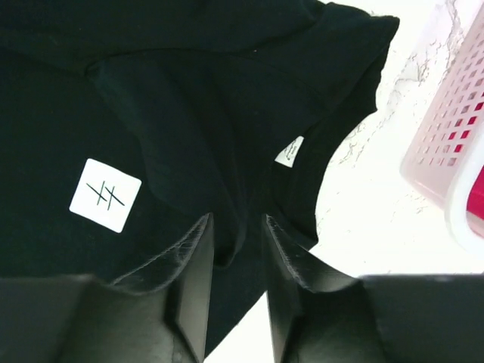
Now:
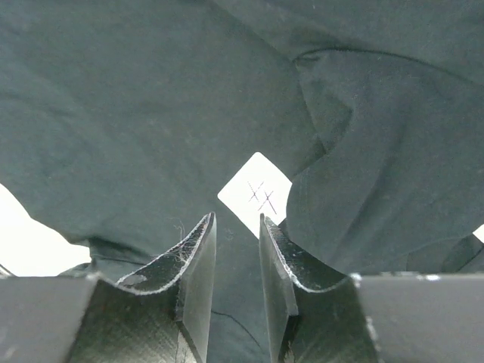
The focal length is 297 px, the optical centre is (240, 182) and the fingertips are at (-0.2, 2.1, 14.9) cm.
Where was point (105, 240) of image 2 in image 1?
out of view
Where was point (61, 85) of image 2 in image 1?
out of view
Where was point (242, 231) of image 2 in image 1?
[102, 233]
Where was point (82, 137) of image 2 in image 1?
out of view
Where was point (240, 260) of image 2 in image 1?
[110, 258]
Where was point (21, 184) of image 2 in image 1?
out of view
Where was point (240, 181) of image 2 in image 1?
[83, 189]
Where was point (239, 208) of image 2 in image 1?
[93, 214]
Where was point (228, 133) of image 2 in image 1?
[55, 151]
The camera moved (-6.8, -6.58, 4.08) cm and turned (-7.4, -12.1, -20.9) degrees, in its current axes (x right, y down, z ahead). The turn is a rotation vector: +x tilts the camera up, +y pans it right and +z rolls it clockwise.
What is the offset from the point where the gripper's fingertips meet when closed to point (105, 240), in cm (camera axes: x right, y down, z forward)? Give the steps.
Same point in image 1: out of view, so can't triangulate
Estimated depth ≈ 27.0 cm
Right of the camera ≈ -12.4 cm
Down from the camera ≈ 5.4 cm
From the fingertips = (right, down, depth) − fingertips = (-12.4, 5.4, 27.0) − (-0.2, 2.1, 14.9) = (-12.2, 3.3, 12.1) cm
Between the fingers? no
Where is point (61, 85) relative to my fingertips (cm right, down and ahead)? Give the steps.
Same point in image 1: out of view, so can't triangulate
Estimated depth ≈ 23.3 cm
Right of the camera ≈ -14.3 cm
Down from the camera ≈ -7.7 cm
From the fingertips = (right, down, depth) − fingertips = (-14.3, -7.7, 23.3) − (-0.2, 2.1, 14.9) = (-14.1, -9.8, 8.4) cm
Between the fingers? no
